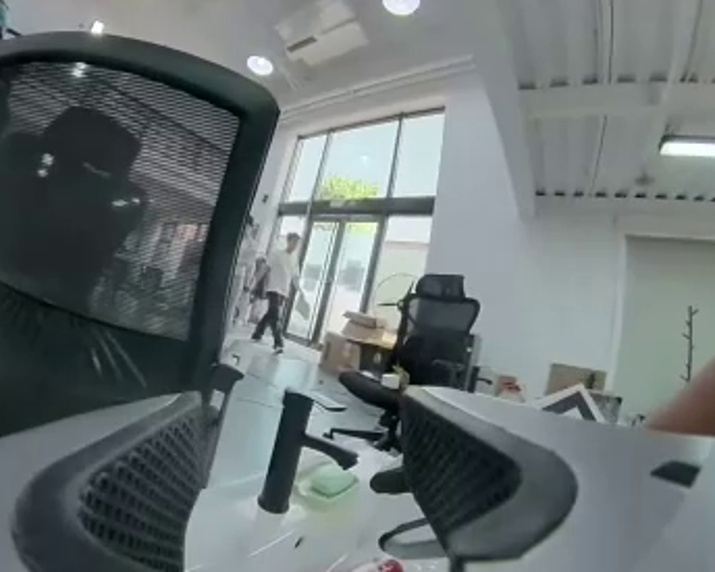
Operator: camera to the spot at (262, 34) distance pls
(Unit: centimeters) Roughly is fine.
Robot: 434 cm
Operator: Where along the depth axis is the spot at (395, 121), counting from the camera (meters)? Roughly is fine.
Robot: 5.15 m
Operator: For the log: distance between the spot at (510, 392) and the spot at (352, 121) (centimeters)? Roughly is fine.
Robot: 512 cm
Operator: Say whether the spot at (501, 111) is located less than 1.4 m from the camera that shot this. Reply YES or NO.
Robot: NO
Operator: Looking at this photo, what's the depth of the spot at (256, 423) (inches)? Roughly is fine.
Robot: 74 in
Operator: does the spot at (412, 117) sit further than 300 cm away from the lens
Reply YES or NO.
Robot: YES
